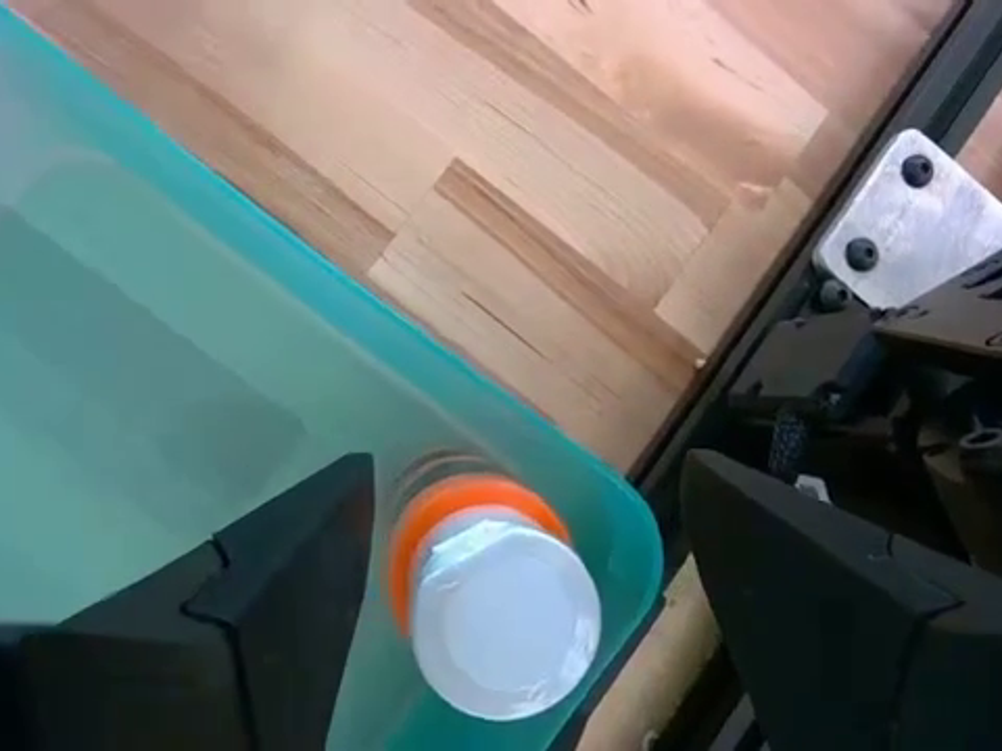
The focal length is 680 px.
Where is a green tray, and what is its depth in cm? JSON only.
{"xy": [65, 357], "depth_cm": 18.1}
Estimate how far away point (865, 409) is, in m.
0.13
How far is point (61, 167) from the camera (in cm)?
18.2
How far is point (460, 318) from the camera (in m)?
0.20
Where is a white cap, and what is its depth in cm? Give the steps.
Pixel: (485, 595)
Edge pixels: (412, 613), (600, 613)
Size in pixels = 600 - 412 = 188 px
Actual size ≈ 2.6 cm
Distance from the camera = focal length × actual size / size in pixels = 680 × 2.6 / 188 = 9.4 cm
